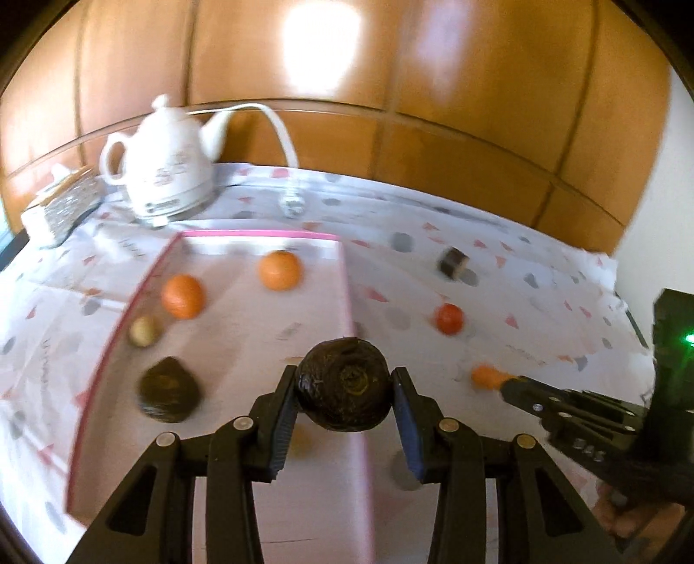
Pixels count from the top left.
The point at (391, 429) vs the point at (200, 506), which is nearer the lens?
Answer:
The point at (200, 506)
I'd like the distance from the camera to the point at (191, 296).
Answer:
7.4 in
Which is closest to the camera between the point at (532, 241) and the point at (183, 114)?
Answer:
The point at (183, 114)
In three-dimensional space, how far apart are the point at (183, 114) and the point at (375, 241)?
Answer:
13.6 in
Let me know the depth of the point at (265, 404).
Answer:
3.5 in
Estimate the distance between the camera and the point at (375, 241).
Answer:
13.2 in
